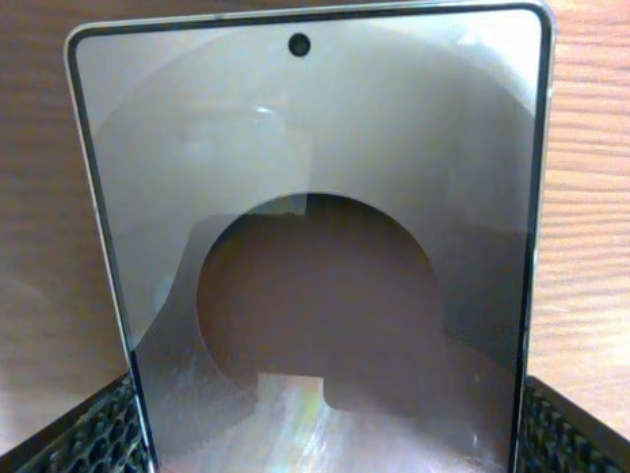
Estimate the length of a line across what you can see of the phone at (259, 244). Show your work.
Physical size ~ 7.5 cm
Edges: (103, 244), (535, 244)
Size in pixels = 535 - 103 = 432 px
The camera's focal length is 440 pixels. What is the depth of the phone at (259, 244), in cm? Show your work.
Distance = focal length * physical size / size in pixels = 440 * 7.5 / 432 = 7.6 cm
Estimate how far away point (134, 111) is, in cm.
7.0
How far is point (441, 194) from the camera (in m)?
0.07
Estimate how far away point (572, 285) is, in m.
0.14
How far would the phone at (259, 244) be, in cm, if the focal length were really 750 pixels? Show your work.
Distance = focal length * physical size / size in pixels = 750 * 7.5 / 432 = 13.0 cm
